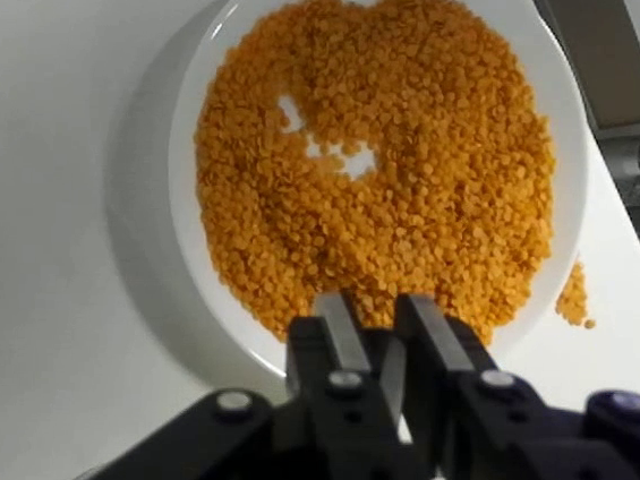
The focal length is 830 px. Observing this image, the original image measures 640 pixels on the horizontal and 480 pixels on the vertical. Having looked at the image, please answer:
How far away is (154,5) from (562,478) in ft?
0.815

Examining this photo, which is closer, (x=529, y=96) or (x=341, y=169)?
(x=341, y=169)

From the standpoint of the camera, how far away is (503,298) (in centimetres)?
35.1

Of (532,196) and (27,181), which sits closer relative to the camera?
(27,181)

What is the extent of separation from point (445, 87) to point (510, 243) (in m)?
0.070

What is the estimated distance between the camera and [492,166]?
35.0cm

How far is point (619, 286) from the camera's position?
1.300 ft

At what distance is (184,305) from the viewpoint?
0.981ft

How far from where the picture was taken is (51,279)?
287 mm

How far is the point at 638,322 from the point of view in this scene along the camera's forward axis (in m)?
0.399

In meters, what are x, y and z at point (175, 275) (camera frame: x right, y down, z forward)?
(-0.053, 0.013, 0.292)

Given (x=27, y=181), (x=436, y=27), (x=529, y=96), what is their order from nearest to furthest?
(x=27, y=181) → (x=436, y=27) → (x=529, y=96)

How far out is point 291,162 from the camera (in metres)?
0.305

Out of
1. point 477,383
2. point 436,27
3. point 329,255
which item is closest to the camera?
point 477,383

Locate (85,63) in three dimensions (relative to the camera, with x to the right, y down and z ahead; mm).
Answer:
(-85, -64, 292)

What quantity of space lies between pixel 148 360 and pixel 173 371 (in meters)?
0.010

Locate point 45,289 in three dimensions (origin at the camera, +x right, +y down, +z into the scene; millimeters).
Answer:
(-99, 18, 286)

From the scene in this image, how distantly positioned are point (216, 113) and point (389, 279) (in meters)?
0.091

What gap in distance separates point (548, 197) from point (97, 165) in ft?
0.630

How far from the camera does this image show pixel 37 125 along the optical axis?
285mm

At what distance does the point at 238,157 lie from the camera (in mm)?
295

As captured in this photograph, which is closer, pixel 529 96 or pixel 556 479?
pixel 556 479
